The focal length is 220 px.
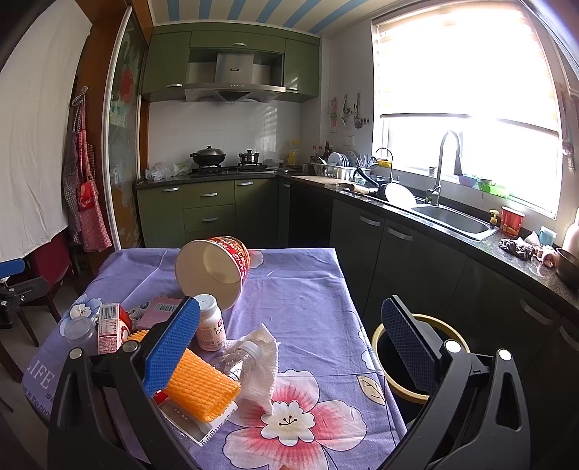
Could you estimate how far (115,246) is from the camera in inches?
43.41

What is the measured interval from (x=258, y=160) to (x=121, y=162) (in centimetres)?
130.2

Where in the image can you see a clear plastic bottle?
[239,361]

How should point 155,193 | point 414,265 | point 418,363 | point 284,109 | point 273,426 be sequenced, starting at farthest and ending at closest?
1. point 284,109
2. point 155,193
3. point 414,265
4. point 273,426
5. point 418,363

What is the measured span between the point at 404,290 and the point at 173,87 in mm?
2234

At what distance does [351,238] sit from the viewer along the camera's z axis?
3.637ft

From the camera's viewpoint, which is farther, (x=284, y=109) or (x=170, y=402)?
(x=284, y=109)

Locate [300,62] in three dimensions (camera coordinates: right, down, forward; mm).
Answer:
(133, -1799, 1754)

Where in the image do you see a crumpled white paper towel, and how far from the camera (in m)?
(262, 372), 0.233 m

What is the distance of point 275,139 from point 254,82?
2.386ft

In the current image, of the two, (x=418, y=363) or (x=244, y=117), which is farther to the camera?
(x=244, y=117)

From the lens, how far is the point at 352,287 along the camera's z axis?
1.149 m

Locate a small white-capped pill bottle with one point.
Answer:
(210,323)

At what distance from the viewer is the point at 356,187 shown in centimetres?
104.2

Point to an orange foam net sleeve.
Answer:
[201, 385]

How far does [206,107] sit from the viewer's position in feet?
6.351

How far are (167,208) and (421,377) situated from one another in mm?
1981

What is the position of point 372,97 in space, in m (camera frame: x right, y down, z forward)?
(0.676, -1.127, 1.430)

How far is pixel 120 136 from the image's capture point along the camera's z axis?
1.132m

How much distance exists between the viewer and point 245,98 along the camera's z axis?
77.15 inches

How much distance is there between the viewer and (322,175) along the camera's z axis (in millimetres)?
1728
